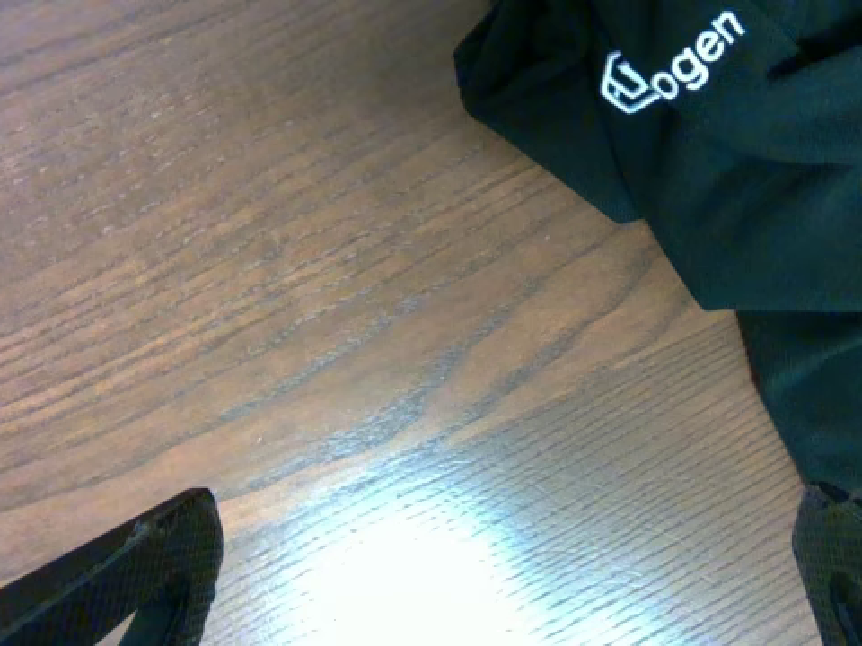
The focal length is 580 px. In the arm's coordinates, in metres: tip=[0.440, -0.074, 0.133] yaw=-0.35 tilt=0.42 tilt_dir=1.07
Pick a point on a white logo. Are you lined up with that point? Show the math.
White logo: pixel (615, 87)
Going straight down, the gripper lands at: (479, 402)
Gap right in the picture ~ 0.045 m
Gap up in the picture ~ 0.115 m
Picture right, in the arm's axes = (cos(yaw), sin(yaw)) = (cos(-0.35), sin(-0.35)) = (0.939, -0.343)
Picture up, in the arm's axes = (-sin(yaw), cos(yaw)) = (0.343, 0.939)
Move = gap right * picture right + gap up * picture up = 0.045 * (0.939, -0.343) + 0.115 * (0.343, 0.939) = (0.082, 0.093) m
Target = tip + move = (0.440, -0.074) + (0.082, 0.093) = (0.522, 0.019) m
Length of the move = sqrt(0.082**2 + 0.093**2) = 0.124 m
Lined up (within 0.02 m)? 0.124 >= 0.02, so no
